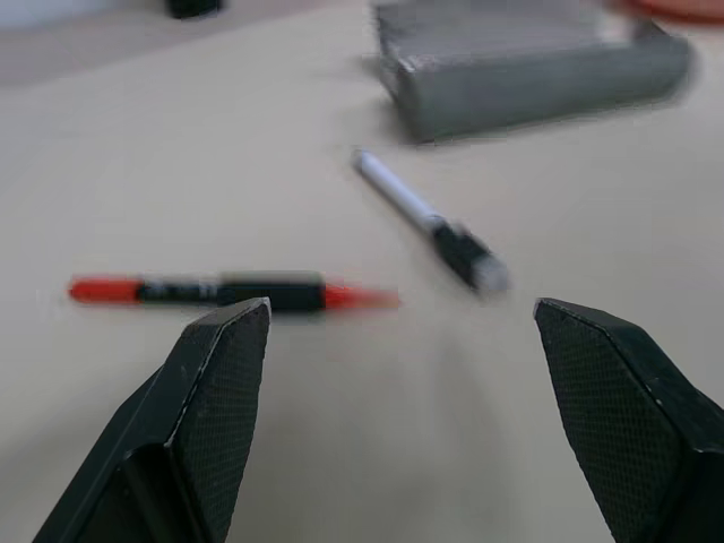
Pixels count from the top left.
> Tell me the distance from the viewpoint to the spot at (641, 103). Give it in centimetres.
25.4 centimetres from the camera.
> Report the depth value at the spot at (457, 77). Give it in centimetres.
I'd estimate 23.6 centimetres.
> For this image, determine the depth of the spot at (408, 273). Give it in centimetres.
It's roughly 18.6 centimetres from the lens.
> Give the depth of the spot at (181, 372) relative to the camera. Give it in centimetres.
Depth: 6.6 centimetres.
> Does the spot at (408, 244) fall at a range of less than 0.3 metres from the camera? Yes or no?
yes
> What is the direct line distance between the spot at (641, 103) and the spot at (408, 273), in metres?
Around 0.187 metres.
